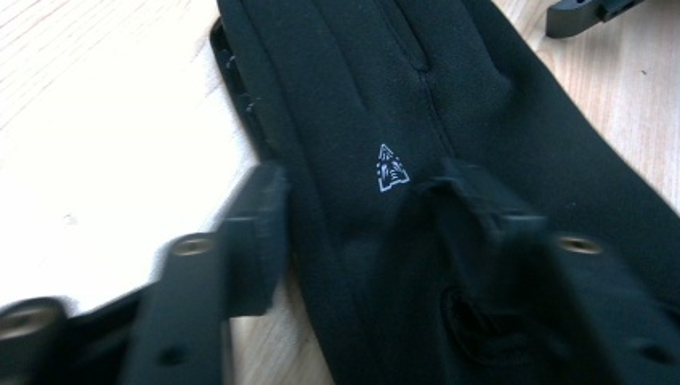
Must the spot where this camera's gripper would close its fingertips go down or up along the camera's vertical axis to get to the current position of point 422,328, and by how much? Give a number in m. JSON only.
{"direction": "down", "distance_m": 0.035}

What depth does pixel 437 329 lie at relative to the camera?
0.096 meters

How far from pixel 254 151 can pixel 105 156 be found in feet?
0.155

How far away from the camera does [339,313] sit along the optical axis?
0.303 ft

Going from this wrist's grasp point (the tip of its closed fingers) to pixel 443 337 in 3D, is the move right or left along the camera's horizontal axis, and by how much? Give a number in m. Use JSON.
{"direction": "right", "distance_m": 0.019}

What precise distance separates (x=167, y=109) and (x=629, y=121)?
0.196 meters

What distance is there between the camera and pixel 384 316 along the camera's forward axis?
95 mm

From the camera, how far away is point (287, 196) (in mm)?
99

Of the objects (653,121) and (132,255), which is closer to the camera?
(132,255)

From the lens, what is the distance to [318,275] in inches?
3.73

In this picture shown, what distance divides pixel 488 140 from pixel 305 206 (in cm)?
8.1

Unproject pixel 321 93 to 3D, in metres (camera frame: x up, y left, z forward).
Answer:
(0.035, 0.007, 0.124)

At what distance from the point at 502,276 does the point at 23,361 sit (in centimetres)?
8.6

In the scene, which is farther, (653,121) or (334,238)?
(653,121)

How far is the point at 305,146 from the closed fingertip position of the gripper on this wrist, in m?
0.027

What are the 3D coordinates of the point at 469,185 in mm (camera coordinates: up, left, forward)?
(2, -35, 93)

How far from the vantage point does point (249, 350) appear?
9.4cm

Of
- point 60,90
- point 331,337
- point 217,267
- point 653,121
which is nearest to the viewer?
point 217,267

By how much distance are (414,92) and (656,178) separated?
11.0cm

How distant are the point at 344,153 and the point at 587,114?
0.387 feet

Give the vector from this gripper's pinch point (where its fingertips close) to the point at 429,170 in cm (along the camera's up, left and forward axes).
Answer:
(1.0, -2.1, 1.0)

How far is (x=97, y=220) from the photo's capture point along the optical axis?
0.100 m

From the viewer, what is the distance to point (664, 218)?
12.8 centimetres

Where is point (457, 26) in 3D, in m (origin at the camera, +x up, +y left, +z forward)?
(0.079, -0.056, 0.164)

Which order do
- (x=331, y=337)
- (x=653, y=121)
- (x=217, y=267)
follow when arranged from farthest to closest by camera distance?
(x=653, y=121)
(x=331, y=337)
(x=217, y=267)

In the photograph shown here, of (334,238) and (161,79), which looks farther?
(161,79)

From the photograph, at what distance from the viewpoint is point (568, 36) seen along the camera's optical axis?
16.4 cm
